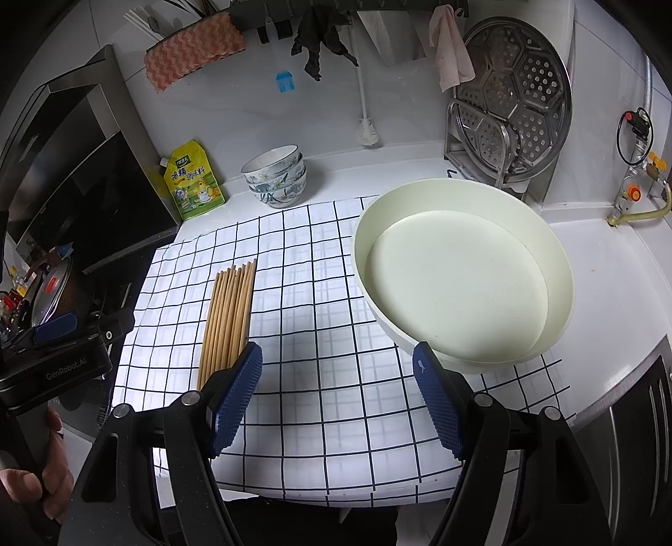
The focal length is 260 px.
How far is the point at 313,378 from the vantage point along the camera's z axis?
290 millimetres

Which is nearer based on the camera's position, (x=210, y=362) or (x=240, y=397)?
(x=240, y=397)

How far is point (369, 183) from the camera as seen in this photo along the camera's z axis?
507 millimetres

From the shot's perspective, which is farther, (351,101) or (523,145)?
(351,101)

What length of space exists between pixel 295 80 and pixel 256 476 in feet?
2.098

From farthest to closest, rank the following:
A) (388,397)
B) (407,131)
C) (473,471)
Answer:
(407,131), (388,397), (473,471)

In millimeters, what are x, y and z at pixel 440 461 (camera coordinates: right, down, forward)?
(106, 180, 206)

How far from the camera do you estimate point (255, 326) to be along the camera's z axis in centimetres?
34.3

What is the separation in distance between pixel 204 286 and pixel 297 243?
0.178m

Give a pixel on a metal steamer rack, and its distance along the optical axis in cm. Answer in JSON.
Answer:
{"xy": [513, 101], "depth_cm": 25.8}

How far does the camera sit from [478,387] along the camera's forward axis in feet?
0.811

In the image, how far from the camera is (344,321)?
330 mm

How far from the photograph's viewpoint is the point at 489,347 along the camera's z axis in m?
0.249

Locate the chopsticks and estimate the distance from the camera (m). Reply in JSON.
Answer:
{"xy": [229, 315], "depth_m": 0.353}

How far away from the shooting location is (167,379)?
1.013 ft

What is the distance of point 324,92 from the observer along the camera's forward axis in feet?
1.360

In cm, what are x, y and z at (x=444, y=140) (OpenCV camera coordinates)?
(25.6, -34.7, 50.6)

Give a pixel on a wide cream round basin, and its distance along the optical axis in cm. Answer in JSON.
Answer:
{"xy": [462, 277], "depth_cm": 31.0}

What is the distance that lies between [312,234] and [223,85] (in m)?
0.376

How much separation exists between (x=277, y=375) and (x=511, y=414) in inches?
10.81
